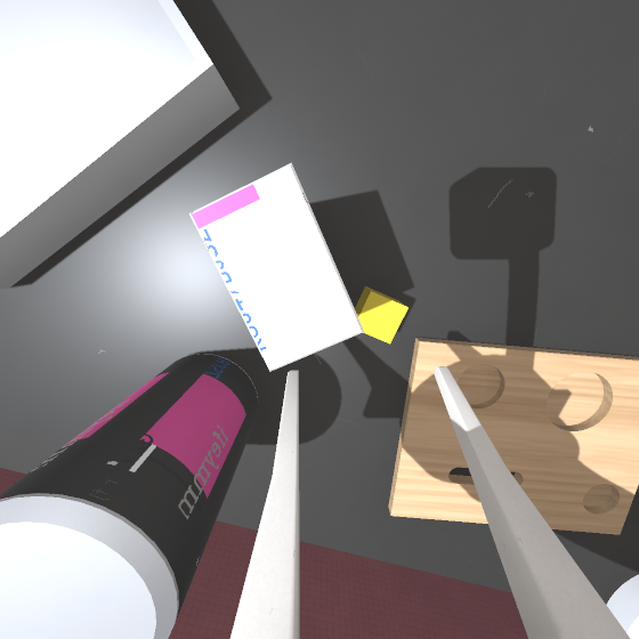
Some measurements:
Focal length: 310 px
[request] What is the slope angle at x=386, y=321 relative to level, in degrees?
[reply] 0
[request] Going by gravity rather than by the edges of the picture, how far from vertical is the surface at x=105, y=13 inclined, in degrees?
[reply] 90
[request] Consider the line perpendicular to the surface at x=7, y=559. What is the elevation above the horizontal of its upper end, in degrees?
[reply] 90
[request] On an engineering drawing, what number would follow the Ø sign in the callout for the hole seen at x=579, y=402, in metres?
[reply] 0.040
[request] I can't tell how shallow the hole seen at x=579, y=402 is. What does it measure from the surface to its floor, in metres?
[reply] 0.006
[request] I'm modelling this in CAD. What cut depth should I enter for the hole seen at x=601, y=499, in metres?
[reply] 0.006
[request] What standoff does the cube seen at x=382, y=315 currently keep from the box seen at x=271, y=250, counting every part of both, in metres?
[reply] 0.008
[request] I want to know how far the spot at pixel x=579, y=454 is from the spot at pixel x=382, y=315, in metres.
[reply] 0.164
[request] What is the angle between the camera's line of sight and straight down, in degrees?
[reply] 13
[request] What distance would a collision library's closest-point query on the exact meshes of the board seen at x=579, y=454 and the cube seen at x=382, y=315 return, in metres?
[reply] 0.020
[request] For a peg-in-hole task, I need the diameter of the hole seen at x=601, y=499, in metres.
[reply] 0.024
